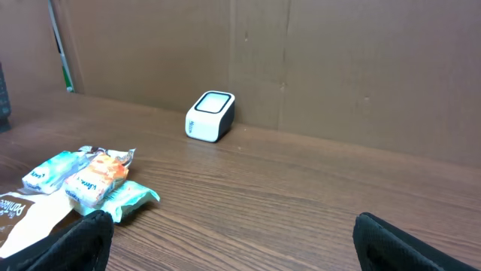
**Question:** gripper to the snack bag at pixel (43, 179): go left or go right?
a) left
b) right
**Answer:** a) left

**Question:** What's the remaining forward stroke to the snack bag at pixel (43, 179)?
a) 10.2 cm
b) 5.0 cm
c) 2.4 cm
d) 20.7 cm
**Answer:** d) 20.7 cm

